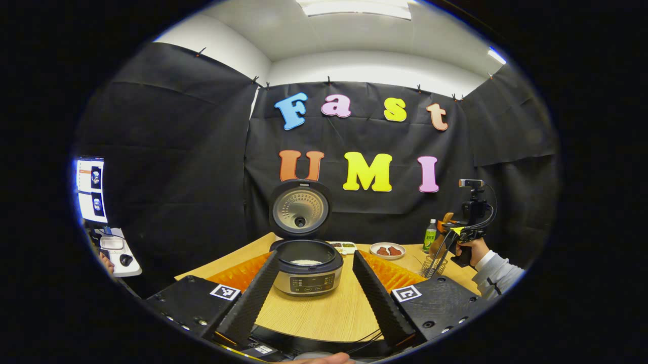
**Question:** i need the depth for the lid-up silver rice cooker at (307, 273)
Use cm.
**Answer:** approx. 35.6 cm

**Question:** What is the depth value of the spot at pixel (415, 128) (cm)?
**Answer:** approx. 103.8 cm

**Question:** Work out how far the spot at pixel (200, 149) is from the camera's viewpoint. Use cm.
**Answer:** approx. 75.6 cm

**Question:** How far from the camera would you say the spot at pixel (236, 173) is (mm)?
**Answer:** approx. 1041 mm

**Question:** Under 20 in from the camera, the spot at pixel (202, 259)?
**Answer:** no

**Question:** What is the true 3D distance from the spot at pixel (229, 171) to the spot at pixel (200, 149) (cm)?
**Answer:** approx. 28.2 cm

